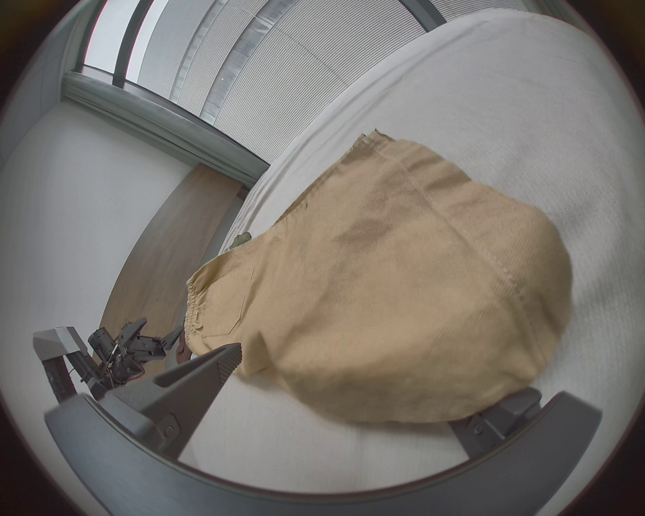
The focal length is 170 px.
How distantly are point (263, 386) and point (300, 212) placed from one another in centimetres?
22.3

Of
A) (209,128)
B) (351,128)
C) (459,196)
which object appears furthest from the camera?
(209,128)

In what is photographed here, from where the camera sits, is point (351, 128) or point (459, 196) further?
point (351, 128)

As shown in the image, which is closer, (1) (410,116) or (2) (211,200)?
(1) (410,116)

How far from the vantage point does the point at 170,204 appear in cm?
84.6

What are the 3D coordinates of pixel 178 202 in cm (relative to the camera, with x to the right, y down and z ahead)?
(-91.1, -35.9, 88.5)

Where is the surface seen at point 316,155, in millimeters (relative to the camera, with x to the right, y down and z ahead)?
(-11, -216, 330)

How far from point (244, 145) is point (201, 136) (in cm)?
30.9

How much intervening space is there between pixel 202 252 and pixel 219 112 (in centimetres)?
96.2

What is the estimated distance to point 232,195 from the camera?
115.2cm

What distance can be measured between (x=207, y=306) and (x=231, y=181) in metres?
1.212

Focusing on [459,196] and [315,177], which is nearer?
[459,196]

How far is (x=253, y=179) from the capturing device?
3.900 feet

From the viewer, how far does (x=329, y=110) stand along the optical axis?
56.1 cm

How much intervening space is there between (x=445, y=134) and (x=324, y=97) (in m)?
1.051

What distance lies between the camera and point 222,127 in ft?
3.058

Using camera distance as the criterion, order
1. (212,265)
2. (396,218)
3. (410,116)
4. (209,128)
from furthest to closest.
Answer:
(209,128) > (212,265) > (410,116) > (396,218)

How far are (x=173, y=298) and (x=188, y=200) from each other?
2.052 feet

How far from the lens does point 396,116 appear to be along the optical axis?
0.563 ft

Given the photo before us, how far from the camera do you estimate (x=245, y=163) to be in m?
1.077

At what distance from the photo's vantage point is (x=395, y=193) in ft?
0.390

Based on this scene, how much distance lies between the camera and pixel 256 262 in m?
0.262

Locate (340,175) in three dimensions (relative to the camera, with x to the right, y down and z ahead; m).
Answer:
(0.023, -0.099, 0.195)
